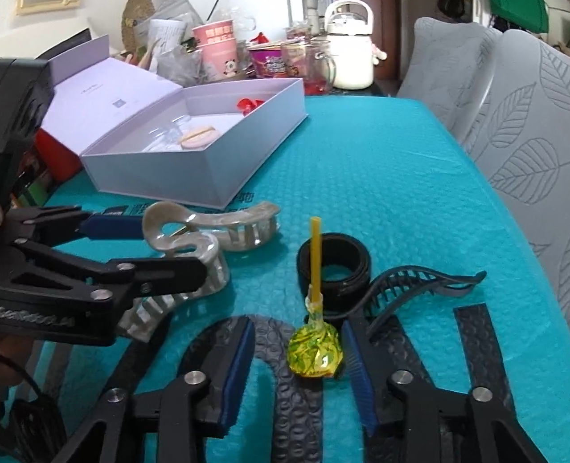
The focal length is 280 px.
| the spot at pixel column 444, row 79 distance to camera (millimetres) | 542 |
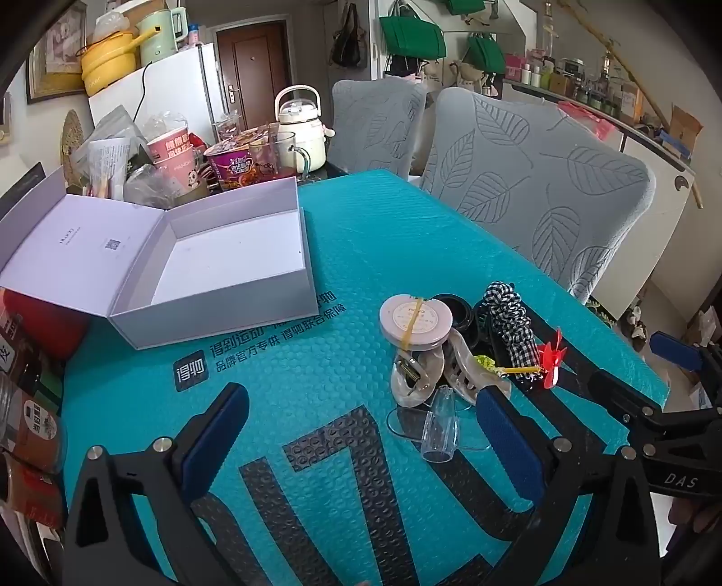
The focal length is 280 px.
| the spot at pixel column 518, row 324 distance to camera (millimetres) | 205 |
